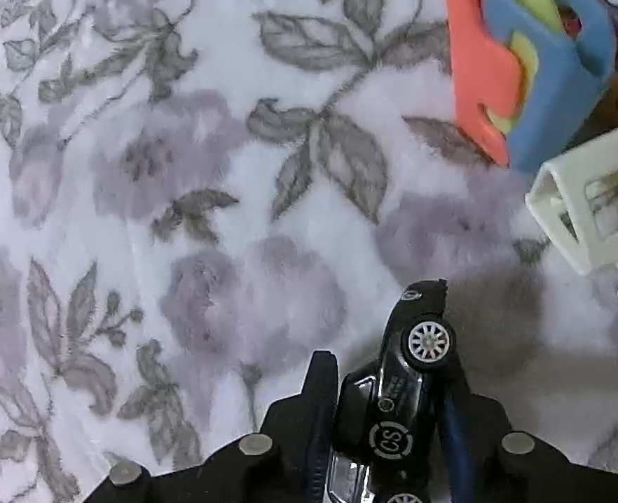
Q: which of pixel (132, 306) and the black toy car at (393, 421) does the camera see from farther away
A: pixel (132, 306)
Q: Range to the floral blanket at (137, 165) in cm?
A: 17 cm
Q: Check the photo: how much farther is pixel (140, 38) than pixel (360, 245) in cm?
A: 5 cm
